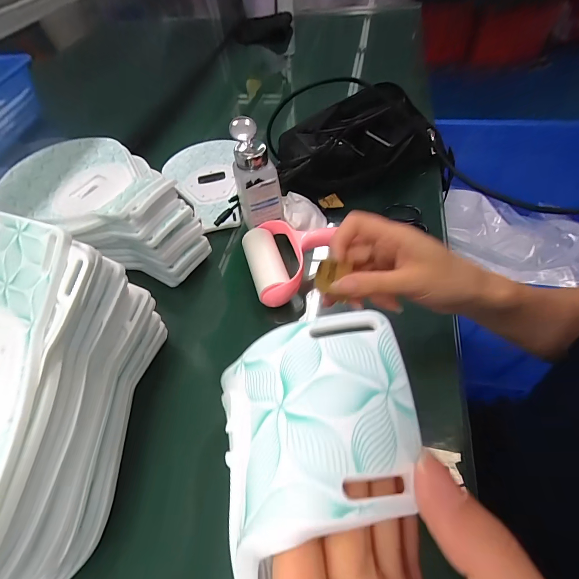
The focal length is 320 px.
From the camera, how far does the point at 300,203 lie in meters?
0.473

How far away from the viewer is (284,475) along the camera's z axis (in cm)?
9.2

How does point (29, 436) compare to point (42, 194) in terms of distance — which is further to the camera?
point (42, 194)

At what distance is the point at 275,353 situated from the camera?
4.99 inches

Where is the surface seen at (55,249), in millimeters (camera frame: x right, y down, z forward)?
(-155, -27, 211)

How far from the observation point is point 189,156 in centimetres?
61.4

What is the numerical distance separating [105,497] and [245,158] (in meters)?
0.368

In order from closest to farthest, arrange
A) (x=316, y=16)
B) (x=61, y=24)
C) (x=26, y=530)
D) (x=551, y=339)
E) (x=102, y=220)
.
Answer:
(x=26, y=530), (x=551, y=339), (x=102, y=220), (x=316, y=16), (x=61, y=24)

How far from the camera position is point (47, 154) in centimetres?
44.9

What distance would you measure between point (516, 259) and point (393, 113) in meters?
0.388

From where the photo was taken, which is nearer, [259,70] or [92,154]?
[92,154]

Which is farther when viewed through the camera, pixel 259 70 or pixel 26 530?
pixel 259 70

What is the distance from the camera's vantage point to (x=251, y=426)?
113mm

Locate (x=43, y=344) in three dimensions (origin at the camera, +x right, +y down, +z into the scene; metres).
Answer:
(-0.162, 0.036, 0.210)

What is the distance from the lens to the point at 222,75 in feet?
3.889

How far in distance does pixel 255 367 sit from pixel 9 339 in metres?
0.187

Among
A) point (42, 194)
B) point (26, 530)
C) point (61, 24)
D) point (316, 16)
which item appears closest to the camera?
point (26, 530)

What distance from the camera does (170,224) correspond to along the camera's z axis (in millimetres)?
366

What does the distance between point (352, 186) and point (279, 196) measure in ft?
0.460

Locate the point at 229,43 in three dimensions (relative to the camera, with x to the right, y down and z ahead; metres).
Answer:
(-0.184, -0.759, 0.982)

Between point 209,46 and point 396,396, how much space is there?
4.332 feet

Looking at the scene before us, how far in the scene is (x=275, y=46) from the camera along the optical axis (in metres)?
1.004

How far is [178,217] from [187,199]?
0.182 meters
